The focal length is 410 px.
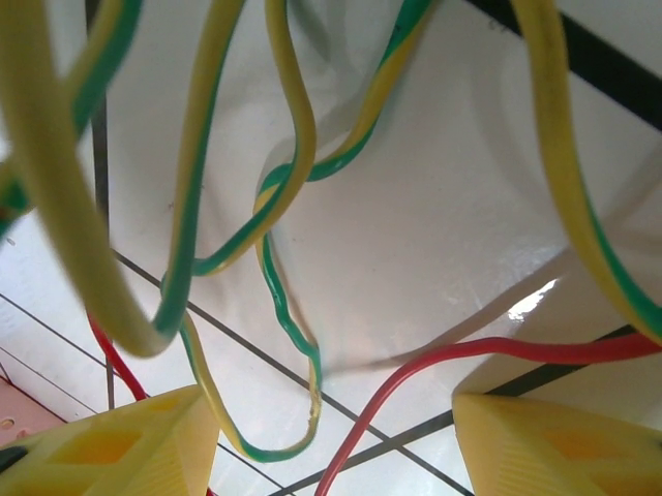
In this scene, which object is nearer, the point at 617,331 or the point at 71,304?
the point at 617,331

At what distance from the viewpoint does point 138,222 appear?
0.101 metres

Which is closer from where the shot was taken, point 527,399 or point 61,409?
point 527,399

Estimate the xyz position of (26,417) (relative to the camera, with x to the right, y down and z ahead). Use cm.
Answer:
(-23.9, 13.0, 31.8)

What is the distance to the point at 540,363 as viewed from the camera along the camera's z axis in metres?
0.073

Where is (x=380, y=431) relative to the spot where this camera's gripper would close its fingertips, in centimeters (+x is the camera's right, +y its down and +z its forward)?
(1.2, 1.6, 2.2)

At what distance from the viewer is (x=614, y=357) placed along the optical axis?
0.212 ft

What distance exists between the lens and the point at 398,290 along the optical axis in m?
0.077

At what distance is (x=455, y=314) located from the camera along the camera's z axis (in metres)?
0.075

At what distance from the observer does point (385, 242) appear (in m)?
0.071

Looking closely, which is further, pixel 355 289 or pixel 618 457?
pixel 355 289

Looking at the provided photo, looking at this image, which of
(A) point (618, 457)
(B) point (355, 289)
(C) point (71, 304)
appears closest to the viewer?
(A) point (618, 457)

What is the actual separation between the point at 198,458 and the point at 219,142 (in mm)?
61

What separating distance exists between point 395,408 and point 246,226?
0.201 feet

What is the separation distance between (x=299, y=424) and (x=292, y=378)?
2.7cm

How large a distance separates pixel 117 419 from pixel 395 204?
0.062 m

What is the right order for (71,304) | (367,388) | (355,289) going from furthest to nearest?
(71,304)
(367,388)
(355,289)

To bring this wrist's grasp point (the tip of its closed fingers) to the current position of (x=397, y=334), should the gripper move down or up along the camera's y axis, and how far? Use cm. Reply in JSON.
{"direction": "up", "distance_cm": 1.7}

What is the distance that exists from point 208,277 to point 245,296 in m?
0.011

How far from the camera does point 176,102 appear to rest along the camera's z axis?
0.235 ft

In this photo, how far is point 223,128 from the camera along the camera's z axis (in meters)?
0.071

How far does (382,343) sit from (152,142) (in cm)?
6.3

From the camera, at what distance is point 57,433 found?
68mm

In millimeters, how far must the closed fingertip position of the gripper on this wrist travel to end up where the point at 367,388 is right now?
12

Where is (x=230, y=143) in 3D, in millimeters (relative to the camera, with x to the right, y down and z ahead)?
(-18, -19, 72)

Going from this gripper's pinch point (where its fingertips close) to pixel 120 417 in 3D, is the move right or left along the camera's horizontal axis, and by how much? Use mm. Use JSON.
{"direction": "left", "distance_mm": 40}

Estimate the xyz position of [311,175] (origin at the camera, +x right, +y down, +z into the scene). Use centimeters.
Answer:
(-0.3, -1.3, 6.7)
